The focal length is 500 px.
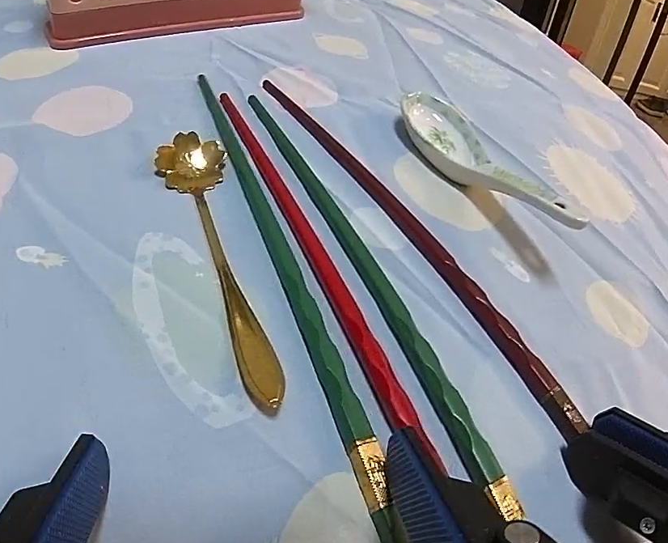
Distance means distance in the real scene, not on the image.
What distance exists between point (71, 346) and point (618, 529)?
7.13 inches

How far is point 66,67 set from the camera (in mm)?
237

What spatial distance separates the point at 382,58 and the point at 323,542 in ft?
0.93

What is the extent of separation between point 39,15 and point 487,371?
37.2 cm

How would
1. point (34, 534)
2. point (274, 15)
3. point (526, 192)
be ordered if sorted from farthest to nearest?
point (274, 15) → point (526, 192) → point (34, 534)

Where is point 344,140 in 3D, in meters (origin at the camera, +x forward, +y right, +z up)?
(0.227, 0.006, 0.061)

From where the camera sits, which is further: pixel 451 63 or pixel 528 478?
pixel 451 63

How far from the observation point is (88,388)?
0.401 ft

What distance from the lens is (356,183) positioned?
8.13 inches

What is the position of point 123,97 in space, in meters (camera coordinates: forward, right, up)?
(0.222, -0.101, 0.089)

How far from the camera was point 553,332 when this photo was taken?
17.5cm

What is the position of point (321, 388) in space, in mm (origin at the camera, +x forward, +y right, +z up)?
(139, -3, -33)

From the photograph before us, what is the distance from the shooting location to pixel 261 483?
0.383 feet

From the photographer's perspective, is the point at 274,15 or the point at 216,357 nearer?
the point at 216,357

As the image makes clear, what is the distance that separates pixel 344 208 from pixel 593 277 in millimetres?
116

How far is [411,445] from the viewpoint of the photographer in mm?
109

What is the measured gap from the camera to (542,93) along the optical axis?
33.3 centimetres

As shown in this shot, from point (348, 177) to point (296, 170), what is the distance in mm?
22

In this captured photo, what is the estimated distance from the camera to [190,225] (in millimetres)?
171

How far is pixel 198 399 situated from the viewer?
0.421 ft

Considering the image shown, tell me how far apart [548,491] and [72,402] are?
0.465ft

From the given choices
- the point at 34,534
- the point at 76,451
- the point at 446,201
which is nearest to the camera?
the point at 34,534

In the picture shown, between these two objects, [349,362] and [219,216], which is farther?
[219,216]
